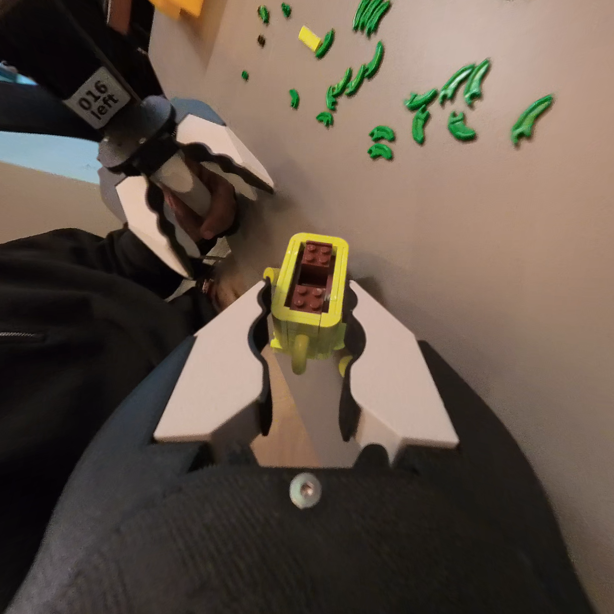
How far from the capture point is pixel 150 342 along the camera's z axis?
1.061 feet

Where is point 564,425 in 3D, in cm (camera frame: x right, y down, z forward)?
(10.5, 4.8, 10.9)

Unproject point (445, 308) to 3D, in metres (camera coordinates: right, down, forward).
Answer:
(0.074, 0.001, 0.143)

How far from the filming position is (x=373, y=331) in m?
0.095

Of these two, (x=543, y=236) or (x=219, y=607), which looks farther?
(x=543, y=236)

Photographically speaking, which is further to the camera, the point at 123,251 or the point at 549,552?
the point at 123,251

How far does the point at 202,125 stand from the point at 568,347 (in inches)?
9.81

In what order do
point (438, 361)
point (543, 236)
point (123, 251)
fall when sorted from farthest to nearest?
point (123, 251)
point (543, 236)
point (438, 361)

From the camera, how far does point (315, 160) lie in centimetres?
21.3

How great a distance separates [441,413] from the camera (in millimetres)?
68

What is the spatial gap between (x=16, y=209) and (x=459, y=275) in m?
3.697

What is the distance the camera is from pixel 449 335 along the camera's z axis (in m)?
0.141

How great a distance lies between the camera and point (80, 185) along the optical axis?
2.748m

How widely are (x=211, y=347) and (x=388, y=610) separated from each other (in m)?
0.072

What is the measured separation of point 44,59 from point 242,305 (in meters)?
0.211

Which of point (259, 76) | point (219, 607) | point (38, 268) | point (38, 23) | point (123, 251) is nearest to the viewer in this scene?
point (219, 607)

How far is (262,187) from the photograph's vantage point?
6.93 inches

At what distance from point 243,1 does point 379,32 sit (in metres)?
0.228

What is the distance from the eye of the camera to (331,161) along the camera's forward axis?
201mm

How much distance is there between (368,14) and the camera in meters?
0.172

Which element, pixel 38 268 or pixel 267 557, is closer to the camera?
pixel 267 557

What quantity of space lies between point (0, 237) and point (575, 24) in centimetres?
363.6

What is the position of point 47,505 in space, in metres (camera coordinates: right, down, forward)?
(-0.219, 0.167, 0.228)
